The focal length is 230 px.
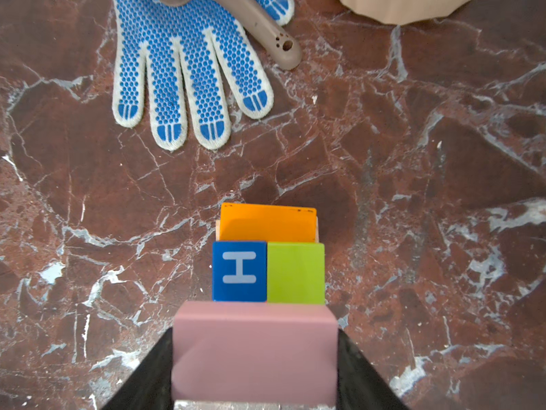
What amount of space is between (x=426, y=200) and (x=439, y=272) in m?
0.05

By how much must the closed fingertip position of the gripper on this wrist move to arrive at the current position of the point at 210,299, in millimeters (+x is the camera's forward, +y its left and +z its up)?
(85, 40, -18)

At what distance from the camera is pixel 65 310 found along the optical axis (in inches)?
6.76

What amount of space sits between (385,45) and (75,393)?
36.1 cm

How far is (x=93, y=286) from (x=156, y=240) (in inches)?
2.45

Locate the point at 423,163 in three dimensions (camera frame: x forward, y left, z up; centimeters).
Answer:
(19.3, -11.6, 3.0)

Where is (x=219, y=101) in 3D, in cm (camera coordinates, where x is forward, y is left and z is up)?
(18.3, 4.4, 7.7)

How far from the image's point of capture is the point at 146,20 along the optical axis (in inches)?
7.08

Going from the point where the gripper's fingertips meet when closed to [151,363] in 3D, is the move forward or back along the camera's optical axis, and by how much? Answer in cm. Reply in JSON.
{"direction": "back", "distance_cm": 2.3}

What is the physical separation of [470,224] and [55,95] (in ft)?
1.15

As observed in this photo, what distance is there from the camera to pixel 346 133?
0.629ft

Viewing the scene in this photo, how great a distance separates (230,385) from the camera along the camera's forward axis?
0.268ft

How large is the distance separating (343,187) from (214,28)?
159 mm

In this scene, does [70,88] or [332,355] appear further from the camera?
[70,88]

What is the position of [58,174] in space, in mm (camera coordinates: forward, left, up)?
(178, 181, 24)

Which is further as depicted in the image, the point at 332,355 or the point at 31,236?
the point at 31,236

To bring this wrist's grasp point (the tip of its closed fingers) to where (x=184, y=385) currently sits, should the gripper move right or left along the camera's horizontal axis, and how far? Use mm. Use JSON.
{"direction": "left", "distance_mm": 22}

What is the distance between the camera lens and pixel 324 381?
85 mm

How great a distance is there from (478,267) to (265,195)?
16.9 centimetres

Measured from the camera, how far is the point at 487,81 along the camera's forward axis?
0.655 ft

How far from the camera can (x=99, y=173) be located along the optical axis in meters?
0.18

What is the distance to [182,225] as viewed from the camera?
181mm

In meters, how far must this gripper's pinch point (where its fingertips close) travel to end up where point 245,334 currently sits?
0.01

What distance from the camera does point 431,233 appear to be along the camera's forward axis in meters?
0.19
